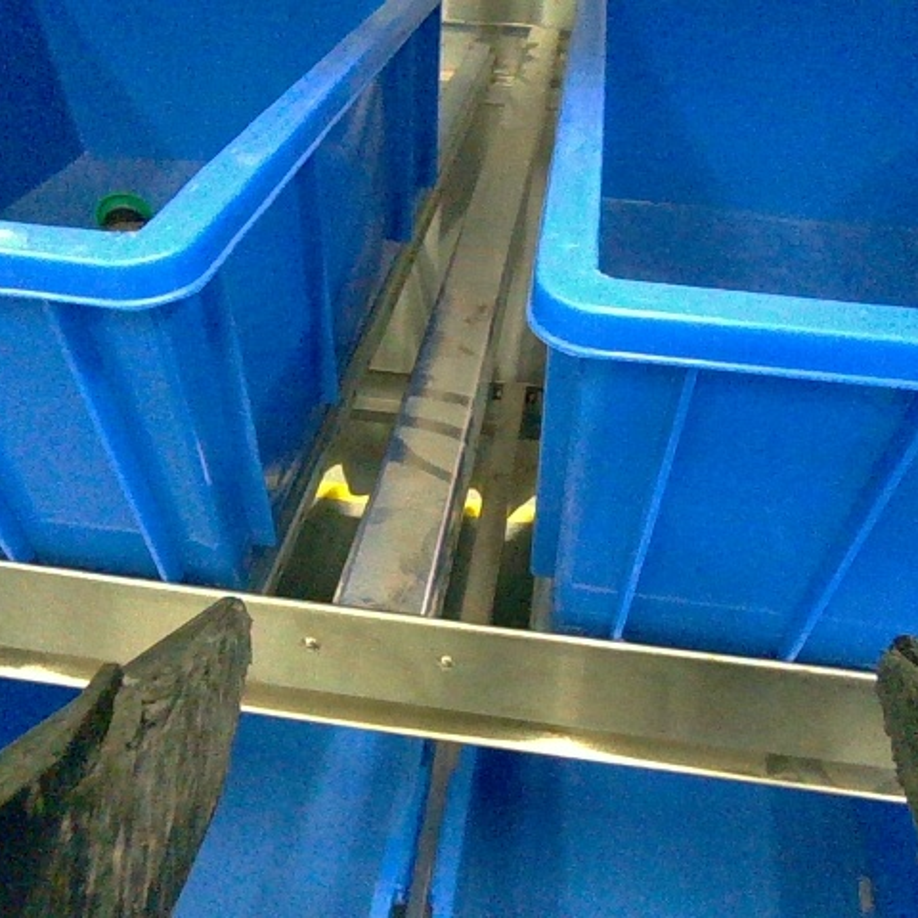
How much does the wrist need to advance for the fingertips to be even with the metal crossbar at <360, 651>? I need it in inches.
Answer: 5.3 inches
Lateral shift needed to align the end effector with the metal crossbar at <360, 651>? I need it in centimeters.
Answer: left 5.8 centimeters
